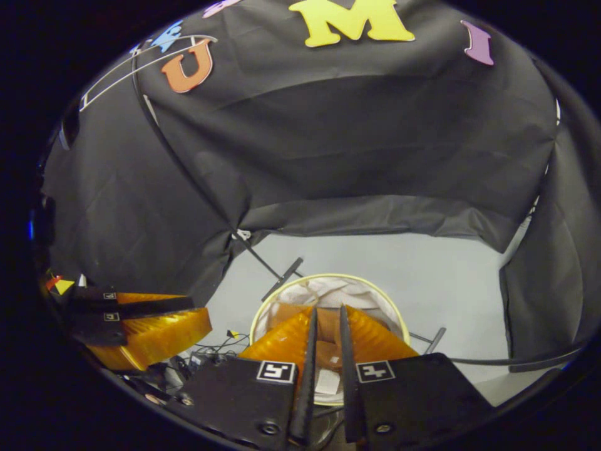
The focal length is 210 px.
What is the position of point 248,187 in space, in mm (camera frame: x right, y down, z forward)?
(-250, -204, 926)

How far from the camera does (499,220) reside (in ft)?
2.145

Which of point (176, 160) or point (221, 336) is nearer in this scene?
point (176, 160)

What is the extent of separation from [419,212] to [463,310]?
0.613m

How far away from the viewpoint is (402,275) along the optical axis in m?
0.820

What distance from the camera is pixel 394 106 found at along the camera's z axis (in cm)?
48.6

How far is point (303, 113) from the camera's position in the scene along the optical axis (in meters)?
0.588

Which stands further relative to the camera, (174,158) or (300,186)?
(300,186)

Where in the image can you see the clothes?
[286,312]

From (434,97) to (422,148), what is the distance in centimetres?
24.1

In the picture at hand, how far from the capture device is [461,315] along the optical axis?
573 mm

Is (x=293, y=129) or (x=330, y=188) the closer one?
(x=293, y=129)

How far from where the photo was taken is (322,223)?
39.77 inches

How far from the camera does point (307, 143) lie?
2.272 ft

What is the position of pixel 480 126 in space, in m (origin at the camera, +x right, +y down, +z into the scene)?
(0.613, -0.414, 0.404)

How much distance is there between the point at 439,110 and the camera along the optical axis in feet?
1.431

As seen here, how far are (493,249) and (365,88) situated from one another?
44.19 inches

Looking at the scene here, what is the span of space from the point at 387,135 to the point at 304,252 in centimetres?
72.1

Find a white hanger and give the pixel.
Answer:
(114, 80)

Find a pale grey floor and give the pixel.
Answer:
[452, 282]

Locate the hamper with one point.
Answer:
[392, 307]
